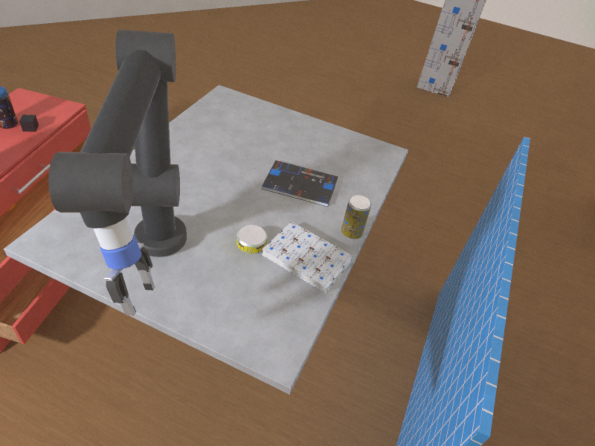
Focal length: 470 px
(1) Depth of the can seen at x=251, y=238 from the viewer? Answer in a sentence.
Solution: Its depth is about 128 centimeters.
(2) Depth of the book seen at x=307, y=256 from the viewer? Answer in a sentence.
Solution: Its depth is about 127 centimeters.
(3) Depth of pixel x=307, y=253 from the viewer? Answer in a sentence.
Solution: Its depth is about 128 centimeters.
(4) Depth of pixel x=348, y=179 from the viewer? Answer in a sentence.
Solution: Its depth is about 158 centimeters.
